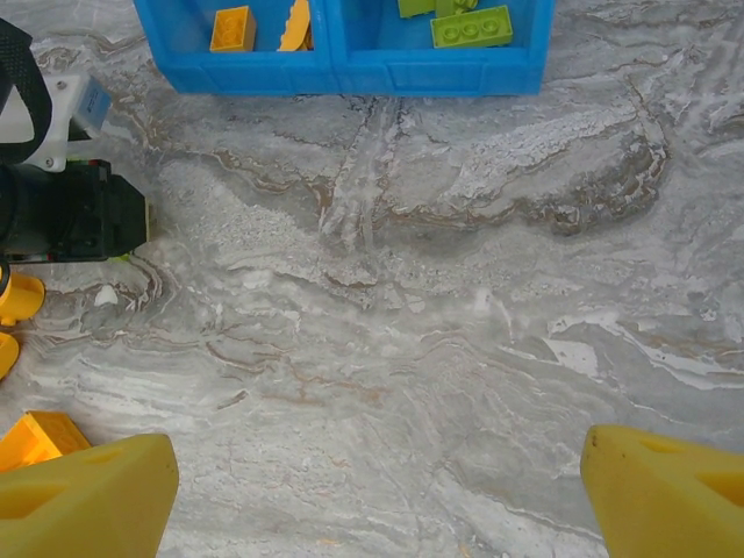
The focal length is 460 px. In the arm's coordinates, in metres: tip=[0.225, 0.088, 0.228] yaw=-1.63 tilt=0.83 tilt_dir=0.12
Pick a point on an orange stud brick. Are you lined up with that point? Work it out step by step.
Orange stud brick: at (234, 35)
Going straight down, the gripper lands at: (444, 451)
Gap right in the image ≈ -0.159 m
Gap up in the image ≈ 0.356 m
Image right, in the arm's axes = (cos(yaw), sin(yaw)) = (cos(-1.63), sin(-1.63)) = (-0.059, -0.998)
Image up, in the arm's axes = (-sin(yaw), cos(yaw)) = (0.998, -0.059)
Move = gap right × image right + gap up × image up = -0.159 × (-0.059, -0.998) + 0.356 × (0.998, -0.059) = (0.365, 0.138) m
Goal = tip + move = (0.225, 0.088) + (0.365, 0.138) = (0.590, 0.226) m
Length of the move = √(0.365² + 0.138²) = 0.390 m
Lined up (within 0.02 m)? 0.390 ≥ 0.02, so no
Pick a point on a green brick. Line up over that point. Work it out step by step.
Green brick: at (484, 28)
Going straight down, the gripper lands at: (444, 451)
Gap right in the image ≈ 0.059 m
Gap up in the image ≈ 0.326 m
Image right, in the arm's axes = (cos(yaw), sin(yaw)) = (cos(-1.63), sin(-1.63)) = (-0.059, -0.998)
Image up, in the arm's axes = (-sin(yaw), cos(yaw)) = (0.998, -0.059)
Move = gap right × image right + gap up × image up = 0.059 × (-0.059, -0.998) + 0.326 × (0.998, -0.059) = (0.322, -0.078) m
Goal = tip + move = (0.225, 0.088) + (0.322, -0.078) = (0.547, 0.010) m
Length of the move = √(0.322² + (-0.078)²) = 0.331 m
Lined up to begin with (within 0.02 m)? 0.331 ≥ 0.02, so no
